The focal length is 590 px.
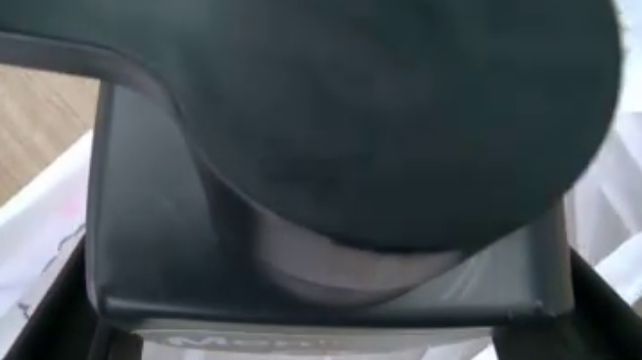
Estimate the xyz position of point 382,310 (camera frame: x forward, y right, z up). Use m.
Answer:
(0.077, 0.008, -0.017)

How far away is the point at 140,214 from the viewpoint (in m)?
0.07

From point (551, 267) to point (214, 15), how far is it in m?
0.06

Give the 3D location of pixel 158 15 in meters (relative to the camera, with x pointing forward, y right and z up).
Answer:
(0.050, -0.014, 0.014)

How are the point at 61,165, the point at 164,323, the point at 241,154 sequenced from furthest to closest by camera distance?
the point at 61,165
the point at 164,323
the point at 241,154

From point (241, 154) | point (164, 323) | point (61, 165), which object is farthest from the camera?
point (61, 165)

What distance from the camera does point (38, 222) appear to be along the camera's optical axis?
0.809 ft

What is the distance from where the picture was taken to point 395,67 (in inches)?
2.03

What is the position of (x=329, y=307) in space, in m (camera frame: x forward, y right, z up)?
(0.075, 0.001, -0.016)

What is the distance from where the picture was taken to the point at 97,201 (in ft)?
0.24

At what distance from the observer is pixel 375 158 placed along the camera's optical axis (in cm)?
5.0

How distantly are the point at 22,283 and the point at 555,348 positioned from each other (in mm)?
228

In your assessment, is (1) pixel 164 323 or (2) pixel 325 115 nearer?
(2) pixel 325 115

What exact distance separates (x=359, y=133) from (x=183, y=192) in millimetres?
33

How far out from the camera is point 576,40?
0.176 ft

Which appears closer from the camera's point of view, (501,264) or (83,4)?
(83,4)

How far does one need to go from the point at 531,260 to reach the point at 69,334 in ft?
0.23

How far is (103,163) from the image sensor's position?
76 mm

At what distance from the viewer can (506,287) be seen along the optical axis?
3.21 inches

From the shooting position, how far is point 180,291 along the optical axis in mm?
72

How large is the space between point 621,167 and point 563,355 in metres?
0.20
